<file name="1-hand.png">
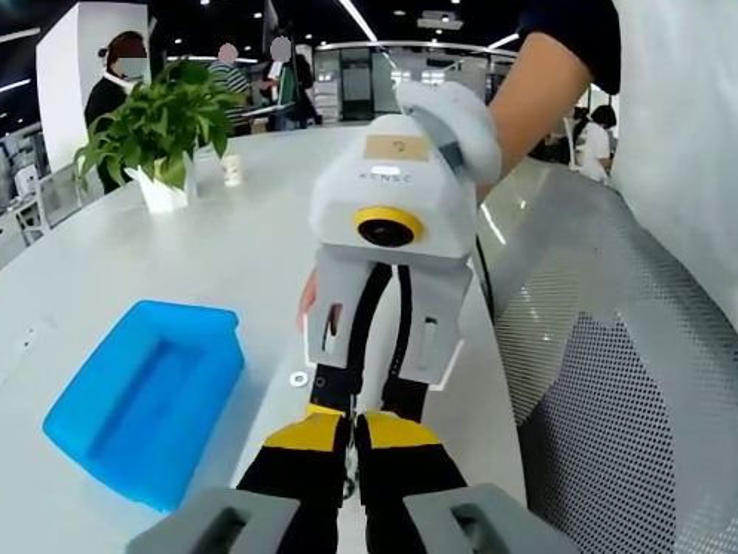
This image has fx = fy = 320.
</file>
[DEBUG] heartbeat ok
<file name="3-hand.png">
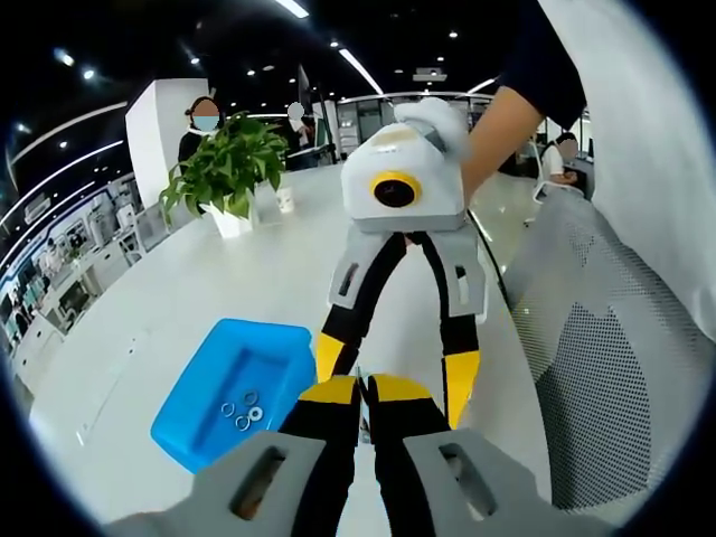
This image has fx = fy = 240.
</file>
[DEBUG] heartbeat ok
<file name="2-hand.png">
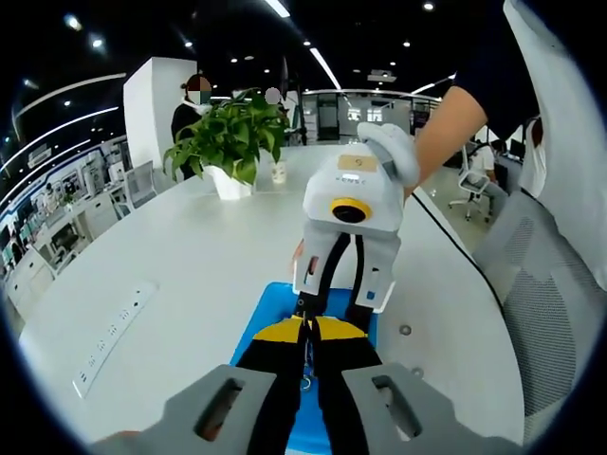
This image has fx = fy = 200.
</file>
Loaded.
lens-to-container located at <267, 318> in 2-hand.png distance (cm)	20.2
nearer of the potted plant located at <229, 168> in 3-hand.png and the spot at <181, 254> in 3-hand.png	potted plant located at <229, 168> in 3-hand.png
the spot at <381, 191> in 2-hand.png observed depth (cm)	11.5
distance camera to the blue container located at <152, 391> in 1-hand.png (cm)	21.5
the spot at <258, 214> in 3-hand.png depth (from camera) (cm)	77.6
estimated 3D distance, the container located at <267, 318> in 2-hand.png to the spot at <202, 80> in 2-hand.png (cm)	173.9
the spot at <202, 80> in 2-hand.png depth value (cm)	109.2
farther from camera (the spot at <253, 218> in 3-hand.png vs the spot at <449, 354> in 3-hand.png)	spot at <253, 218> in 3-hand.png
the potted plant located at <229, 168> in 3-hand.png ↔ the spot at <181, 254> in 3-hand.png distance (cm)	37.2
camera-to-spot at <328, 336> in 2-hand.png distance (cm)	8.6
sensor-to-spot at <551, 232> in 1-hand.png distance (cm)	27.6
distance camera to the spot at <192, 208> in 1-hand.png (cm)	59.6
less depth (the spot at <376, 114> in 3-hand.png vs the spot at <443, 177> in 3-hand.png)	spot at <443, 177> in 3-hand.png
